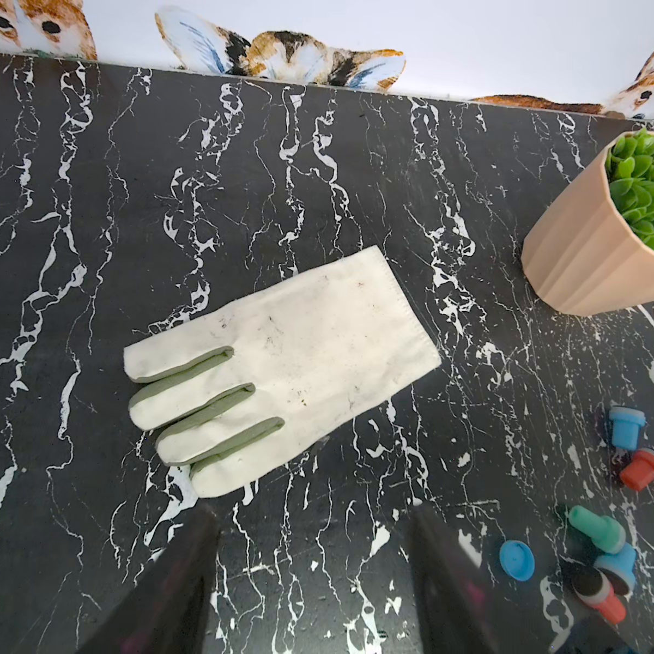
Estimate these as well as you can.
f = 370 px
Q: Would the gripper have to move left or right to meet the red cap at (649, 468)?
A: Right.
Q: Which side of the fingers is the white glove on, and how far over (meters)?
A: 0.041 meters to the left.
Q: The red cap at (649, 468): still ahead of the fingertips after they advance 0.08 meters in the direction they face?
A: Yes.
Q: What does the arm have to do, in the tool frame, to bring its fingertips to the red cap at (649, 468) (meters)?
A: 0.300 meters to the right, 0.173 meters down and 0.173 meters forward.
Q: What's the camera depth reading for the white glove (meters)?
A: 0.310 meters.
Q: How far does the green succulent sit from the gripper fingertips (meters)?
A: 0.365 meters.
